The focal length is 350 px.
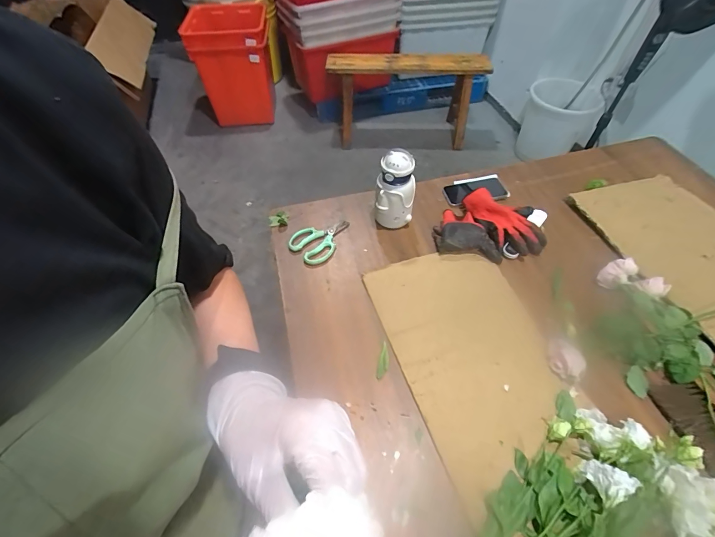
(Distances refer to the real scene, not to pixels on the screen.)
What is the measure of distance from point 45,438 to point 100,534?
0.075m

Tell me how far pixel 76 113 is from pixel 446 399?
59.5cm

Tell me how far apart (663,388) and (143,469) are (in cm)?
74.4

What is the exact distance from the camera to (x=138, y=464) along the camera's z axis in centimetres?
23.6

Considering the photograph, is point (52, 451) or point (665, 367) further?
point (665, 367)

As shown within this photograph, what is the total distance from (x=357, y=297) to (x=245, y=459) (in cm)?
51.5

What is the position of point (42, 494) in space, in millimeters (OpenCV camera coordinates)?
(-169, 121, 189)

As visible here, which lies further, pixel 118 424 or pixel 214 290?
pixel 214 290

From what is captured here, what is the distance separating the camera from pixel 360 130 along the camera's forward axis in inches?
82.60

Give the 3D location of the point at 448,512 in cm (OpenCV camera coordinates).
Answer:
(13.1, 35.3, 50.9)

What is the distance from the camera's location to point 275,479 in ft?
0.714

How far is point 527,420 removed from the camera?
1.868 ft

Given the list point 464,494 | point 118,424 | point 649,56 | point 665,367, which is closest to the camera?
point 118,424

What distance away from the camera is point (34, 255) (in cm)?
17.9

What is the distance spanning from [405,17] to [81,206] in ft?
6.630

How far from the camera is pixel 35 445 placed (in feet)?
0.613

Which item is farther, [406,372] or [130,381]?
[406,372]

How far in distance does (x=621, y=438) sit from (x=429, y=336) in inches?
12.43

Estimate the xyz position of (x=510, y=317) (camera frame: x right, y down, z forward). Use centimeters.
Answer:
(30.0, 9.6, 69.0)

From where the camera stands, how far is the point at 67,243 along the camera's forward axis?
19.4 centimetres

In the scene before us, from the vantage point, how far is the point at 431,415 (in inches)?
23.13

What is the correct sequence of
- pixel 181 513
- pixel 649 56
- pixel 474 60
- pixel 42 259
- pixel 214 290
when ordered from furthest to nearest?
1. pixel 474 60
2. pixel 649 56
3. pixel 214 290
4. pixel 181 513
5. pixel 42 259

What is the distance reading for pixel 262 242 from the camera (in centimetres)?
181.6
